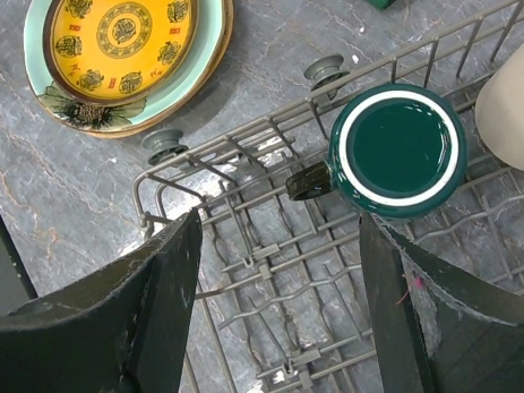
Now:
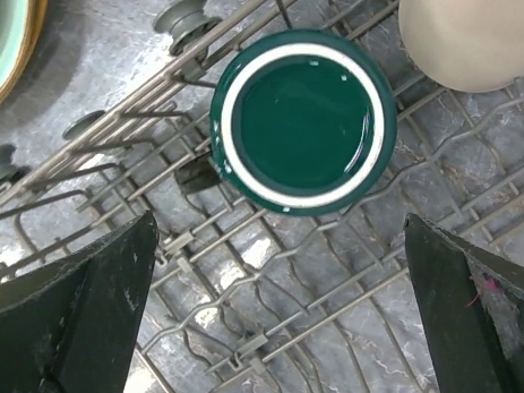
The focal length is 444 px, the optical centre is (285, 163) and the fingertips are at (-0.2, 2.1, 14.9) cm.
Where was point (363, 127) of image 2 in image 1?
[442, 155]
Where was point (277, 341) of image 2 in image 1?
[328, 362]
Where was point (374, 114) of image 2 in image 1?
[451, 147]
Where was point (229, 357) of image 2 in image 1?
[281, 365]
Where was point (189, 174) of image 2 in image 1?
[298, 187]
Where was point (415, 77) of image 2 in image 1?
[483, 156]
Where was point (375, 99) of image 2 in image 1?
[453, 136]
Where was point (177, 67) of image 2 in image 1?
[314, 96]
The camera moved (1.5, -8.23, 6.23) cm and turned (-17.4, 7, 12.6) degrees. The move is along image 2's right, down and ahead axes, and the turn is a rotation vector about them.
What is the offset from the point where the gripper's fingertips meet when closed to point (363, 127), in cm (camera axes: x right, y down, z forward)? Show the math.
In image 1: (442, 155)
Lens distortion: small
Corrected for the turn = (442, 155) rotated by (17.4, -7, -12.6) degrees = (370, -11)
Disparity in y = -11 - 127 = -138 px
Pixels from centre = -11 - 163 = -174 px
Depth = (focal length × move down - pixels from centre × move ahead) / disparity = (444 × (-8.23) - (-174) × 6.23) / (-138) = (-3654.12 - (-1084.02)) / (-138) = -2570.1 / (-138) = 18.6 cm
Right of the camera = (x - centre x) × depth / focal length = (363 - 285) × 18.6 / 444 = 3.3 cm
Down from the camera = (y - centre y) × depth / focal length = (127 - 163) × 18.6 / 444 = -1.5 cm
From the fingertips = (right, down, depth) - fingertips = (3.3, -1.5, 18.6) - (-0.2, 2.1, 14.9) = (3.5, -3.6, 3.7) cm
Would the fingertips close on that exact spot? no
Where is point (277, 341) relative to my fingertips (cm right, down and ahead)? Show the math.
In image 1: (328, 362)
Lens distortion: small
Corrected for the turn = (328, 362) rotated by (17.4, -7, -12.6) degrees = (297, 208)
Disparity in y = 208 - 341 = -133 px
Pixels from centre = 208 - 163 = 45 px
Depth = (focal length × move down - pixels from centre × move ahead) / disparity = (444 × (-8.23) - 45 × 6.23) / (-133) = (-3654.12 - 280.35) / (-133) = -3934.47 / (-133) = 29.6 cm
Right of the camera = (x - centre x) × depth / focal length = (277 - 285) × 29.6 / 444 = -0.5 cm
Down from the camera = (y - centre y) × depth / focal length = (341 - 163) × 29.6 / 444 = 11.9 cm
From the fingertips = (right, down, depth) - fingertips = (-0.5, 11.9, 29.6) - (-0.2, 2.1, 14.9) = (-0.3, 9.8, 14.7) cm
Would the fingertips close on that exact spot? no
